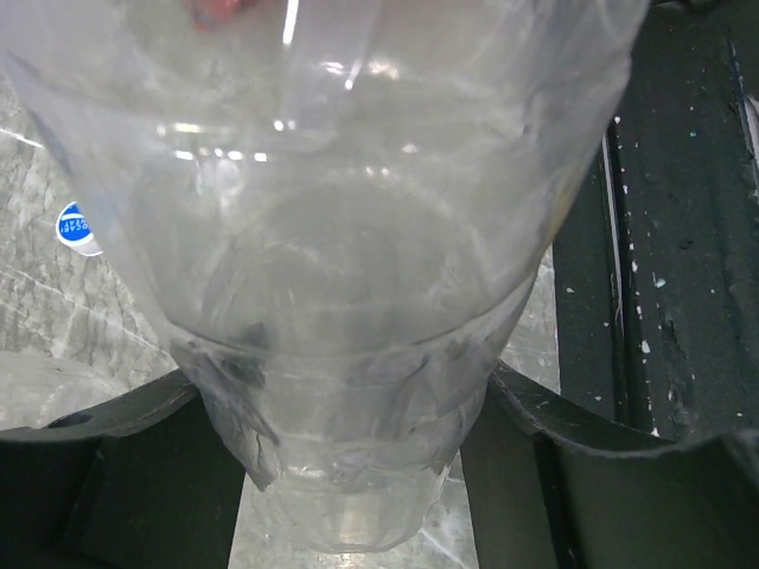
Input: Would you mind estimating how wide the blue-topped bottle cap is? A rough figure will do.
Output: 17 mm
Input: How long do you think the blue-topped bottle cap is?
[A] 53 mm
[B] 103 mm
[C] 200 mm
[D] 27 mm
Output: D
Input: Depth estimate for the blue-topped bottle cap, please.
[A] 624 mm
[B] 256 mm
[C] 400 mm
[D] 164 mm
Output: B
